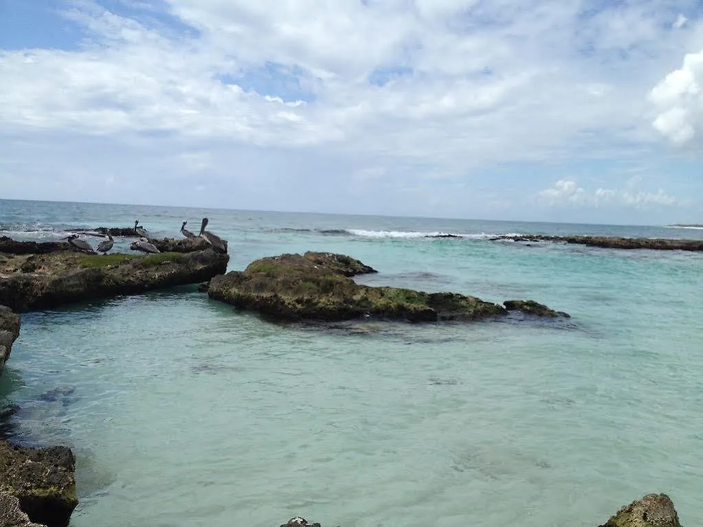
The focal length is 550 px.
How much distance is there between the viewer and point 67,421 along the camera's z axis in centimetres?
504

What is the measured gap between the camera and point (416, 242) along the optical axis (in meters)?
41.1

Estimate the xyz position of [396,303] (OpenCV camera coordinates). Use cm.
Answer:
(83, 74, 1020)

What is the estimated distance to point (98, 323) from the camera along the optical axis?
908 cm

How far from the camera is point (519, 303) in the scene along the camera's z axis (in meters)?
11.2

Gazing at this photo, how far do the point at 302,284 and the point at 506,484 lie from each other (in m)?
6.48

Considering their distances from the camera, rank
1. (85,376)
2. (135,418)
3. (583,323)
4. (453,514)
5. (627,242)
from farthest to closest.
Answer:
1. (627,242)
2. (583,323)
3. (85,376)
4. (135,418)
5. (453,514)

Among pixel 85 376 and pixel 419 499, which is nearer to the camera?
pixel 419 499

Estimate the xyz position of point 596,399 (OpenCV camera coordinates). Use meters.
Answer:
(2.72, 1.51, 6.11)

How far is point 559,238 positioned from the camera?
170 ft

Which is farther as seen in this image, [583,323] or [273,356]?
[583,323]

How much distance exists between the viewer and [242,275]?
11.2 m

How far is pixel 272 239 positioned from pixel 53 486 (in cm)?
3556

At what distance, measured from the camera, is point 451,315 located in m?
10.4

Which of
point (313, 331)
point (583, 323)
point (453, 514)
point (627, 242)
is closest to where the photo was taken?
point (453, 514)

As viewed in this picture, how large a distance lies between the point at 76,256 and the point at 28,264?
119 cm

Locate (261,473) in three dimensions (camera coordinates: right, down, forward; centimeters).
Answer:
(-69, 160, 421)

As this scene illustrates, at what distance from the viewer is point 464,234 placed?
58.6m

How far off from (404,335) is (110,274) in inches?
249

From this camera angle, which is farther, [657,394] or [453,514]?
[657,394]

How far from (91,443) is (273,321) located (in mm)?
5036

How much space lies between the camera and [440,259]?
26.3 meters

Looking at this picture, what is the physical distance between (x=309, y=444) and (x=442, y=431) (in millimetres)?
1241
